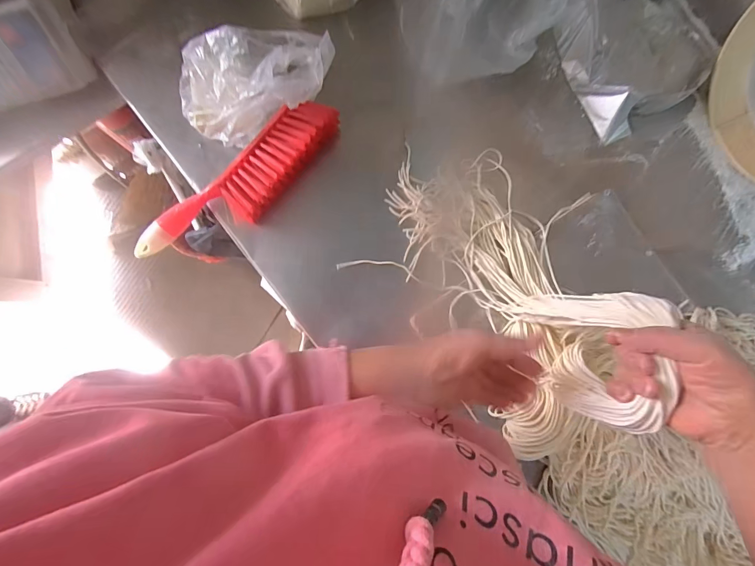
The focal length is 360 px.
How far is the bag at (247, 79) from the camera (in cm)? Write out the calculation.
Edge pixels: (178, 87), (322, 87)
Real size across the view ≈ 18.2 cm
Apparent size = 322 - 178 = 144 px
Distance = focal length · real size / apparent size = 360 · 18.2 / 144 = 45.5 cm
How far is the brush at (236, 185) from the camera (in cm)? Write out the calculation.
Edge pixels: (144, 258), (318, 104)
Real size across the view ≈ 30.1 cm
Apparent size = √((318 - 144)² + (258 - 104)²) = 232 px
Distance = focal length · real size / apparent size = 360 · 30.1 / 232 = 46.7 cm
